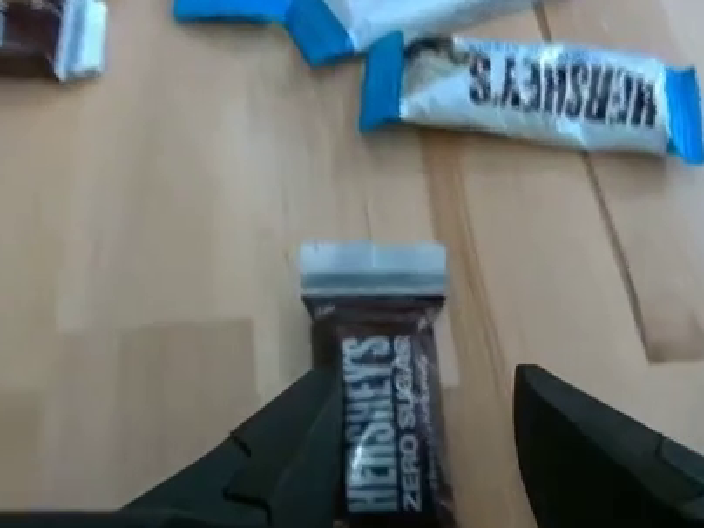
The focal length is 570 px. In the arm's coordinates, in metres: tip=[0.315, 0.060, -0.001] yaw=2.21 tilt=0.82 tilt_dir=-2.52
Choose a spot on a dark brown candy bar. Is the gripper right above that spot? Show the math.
Dark brown candy bar: pixel (384, 446)
Spot straight below the gripper: (440, 402)
Error right in the picture ~ -0.011 m
Error up in the picture ~ -0.009 m
Picture right, in the arm's axes = (cos(yaw), sin(yaw)) = (cos(2.21), sin(2.21)) = (-0.597, 0.803)
Picture up, in the arm's axes = (-sin(yaw), cos(yaw)) = (-0.803, -0.597)
Move = error right * picture right + error up * picture up = -0.011 * (-0.597, 0.803) + (-0.009) * (-0.803, -0.597) = (0.014, -0.003) m
Goal = tip + move = (0.315, 0.060) + (0.014, -0.003) = (0.329, 0.057) m
Distance to move = sqrt(0.014**2 + (-0.003)**2) = 0.014 m
Lined up (within 0.02 m)? 0.014 < 0.02, so yes
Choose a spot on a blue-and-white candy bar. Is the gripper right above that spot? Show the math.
Blue-and-white candy bar: pixel (534, 93)
Spot straight below the gripper: (440, 402)
Error right in the picture ~ 0.026 m
Error up in the picture ~ 0.078 m
Picture right, in the arm's axes = (cos(yaw), sin(yaw)) = (cos(2.21), sin(2.21)) = (-0.597, 0.803)
Picture up, in the arm's axes = (-sin(yaw), cos(yaw)) = (-0.803, -0.597)
Move = error right * picture right + error up * picture up = 0.026 * (-0.597, 0.803) + 0.078 * (-0.803, -0.597) = (-0.078, -0.026) m
Goal = tip + move = (0.315, 0.060) + (-0.078, -0.026) = (0.237, 0.034) m
Distance to move = sqrt((-0.078)**2 + (-0.026)**2) = 0.082 m
Lined up (within 0.02 m)? 0.082 >= 0.02, so no
